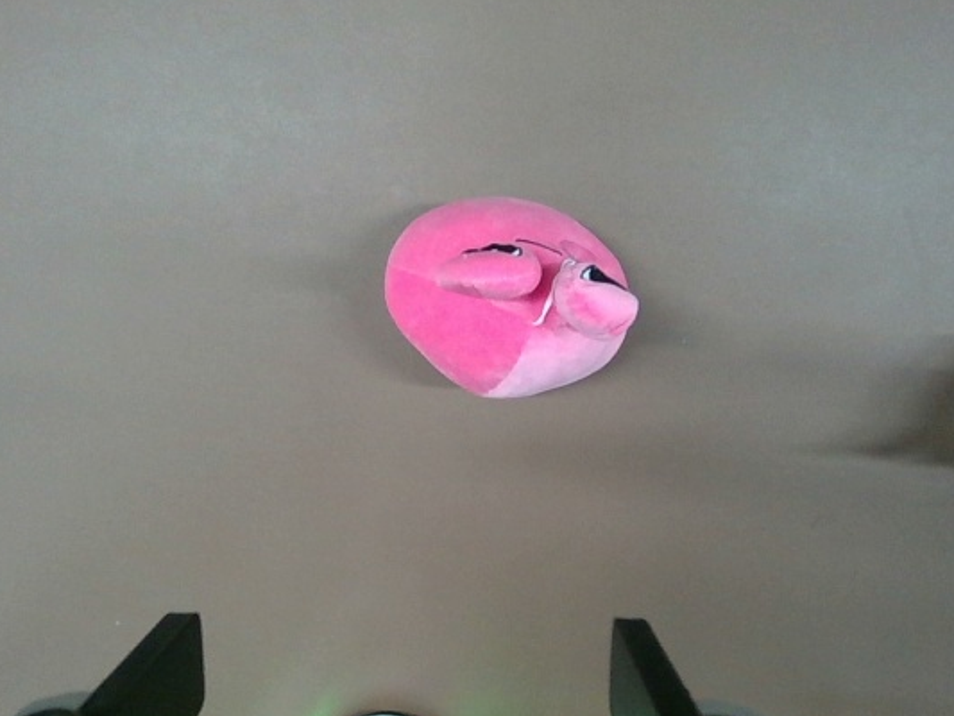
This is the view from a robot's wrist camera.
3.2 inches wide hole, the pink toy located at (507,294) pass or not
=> no
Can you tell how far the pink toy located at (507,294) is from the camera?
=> about 16.3 inches
